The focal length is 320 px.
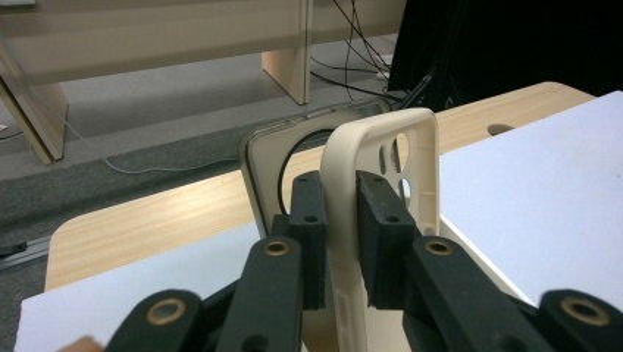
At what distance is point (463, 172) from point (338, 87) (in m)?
1.688

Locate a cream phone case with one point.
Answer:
[382,169]

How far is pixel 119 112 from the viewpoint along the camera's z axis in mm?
1698

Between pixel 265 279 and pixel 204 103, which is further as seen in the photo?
pixel 204 103

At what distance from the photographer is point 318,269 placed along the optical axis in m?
0.079

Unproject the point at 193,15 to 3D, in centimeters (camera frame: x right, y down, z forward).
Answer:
(-48.1, -65.8, 129.3)

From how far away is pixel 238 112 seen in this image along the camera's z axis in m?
1.733

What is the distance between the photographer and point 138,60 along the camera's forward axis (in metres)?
1.312

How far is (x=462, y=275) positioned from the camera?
0.061 meters

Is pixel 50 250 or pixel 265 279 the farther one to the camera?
pixel 50 250

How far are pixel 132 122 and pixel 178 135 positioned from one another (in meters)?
0.289

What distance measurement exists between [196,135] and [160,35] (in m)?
0.463

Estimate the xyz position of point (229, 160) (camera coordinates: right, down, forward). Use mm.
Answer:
(-363, -70, 1429)

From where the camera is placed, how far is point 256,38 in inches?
57.98

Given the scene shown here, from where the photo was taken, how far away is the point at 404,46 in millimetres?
1455

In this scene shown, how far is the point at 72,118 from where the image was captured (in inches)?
64.77

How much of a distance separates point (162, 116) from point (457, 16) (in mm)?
1466
